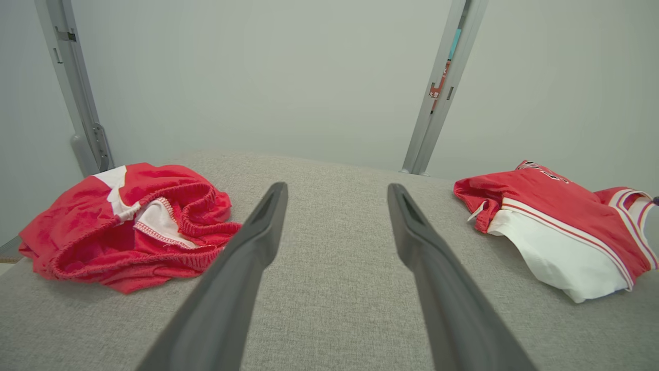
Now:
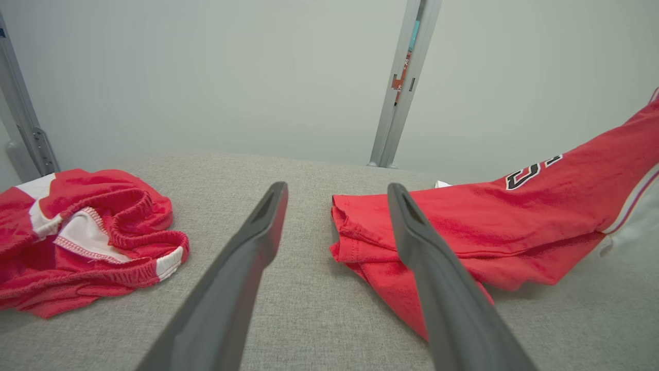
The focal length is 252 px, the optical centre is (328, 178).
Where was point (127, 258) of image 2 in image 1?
[195, 245]
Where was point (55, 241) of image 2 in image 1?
[135, 225]
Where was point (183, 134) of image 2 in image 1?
[225, 135]
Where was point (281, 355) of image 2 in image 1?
[333, 343]
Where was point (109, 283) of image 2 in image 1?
[181, 266]
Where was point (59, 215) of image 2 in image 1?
[138, 203]
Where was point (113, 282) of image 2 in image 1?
[184, 265]
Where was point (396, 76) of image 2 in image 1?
[434, 84]
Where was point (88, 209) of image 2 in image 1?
[162, 199]
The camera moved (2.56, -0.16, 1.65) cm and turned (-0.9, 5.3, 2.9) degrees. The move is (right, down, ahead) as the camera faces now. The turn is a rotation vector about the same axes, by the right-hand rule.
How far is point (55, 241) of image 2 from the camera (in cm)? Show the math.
Same point in image 1: (135, 225)
Lens distortion: too large to triangulate
Estimated depth ~ 18.5 cm
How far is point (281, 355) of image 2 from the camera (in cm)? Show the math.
Same point in image 1: (333, 343)
Lens distortion: small
Without the rotation = (333, 343) rotated by (0.9, -5.3, -2.9) degrees = (318, 338)
Disparity in x = 318 - 281 = 37 px
Pixels from centre = 318 - 328 = -10 px
Depth = (focal length * move right - pixels from centre * move ahead) / disparity = (252 * 2.56 - (-10) * 1.65) / 37 = (645.12 - (-16.5)) / 37 = 661.62 / 37 = 17.9 cm
